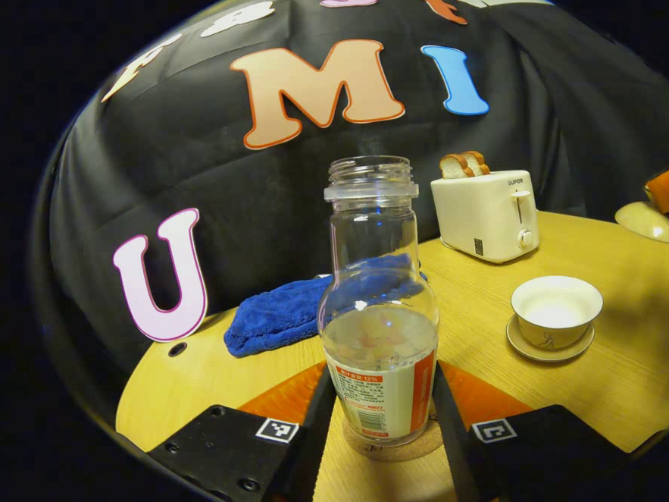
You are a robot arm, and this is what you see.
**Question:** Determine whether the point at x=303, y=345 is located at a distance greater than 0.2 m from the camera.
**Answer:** Yes

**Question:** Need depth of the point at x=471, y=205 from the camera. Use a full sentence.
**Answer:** The range from the camera to the point at x=471, y=205 is 0.323 m.

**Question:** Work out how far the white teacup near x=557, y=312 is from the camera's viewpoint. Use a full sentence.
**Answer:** The range from the camera to the white teacup near x=557, y=312 is 0.135 m.

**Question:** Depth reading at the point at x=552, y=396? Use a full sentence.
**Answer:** The scene depth at the point at x=552, y=396 is 0.087 m.

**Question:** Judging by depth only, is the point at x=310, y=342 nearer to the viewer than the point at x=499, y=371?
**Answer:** No

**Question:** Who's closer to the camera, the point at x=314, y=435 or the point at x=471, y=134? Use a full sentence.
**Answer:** Of the two, the point at x=314, y=435 and the point at x=471, y=134, the one nearest the camera is the point at x=314, y=435.

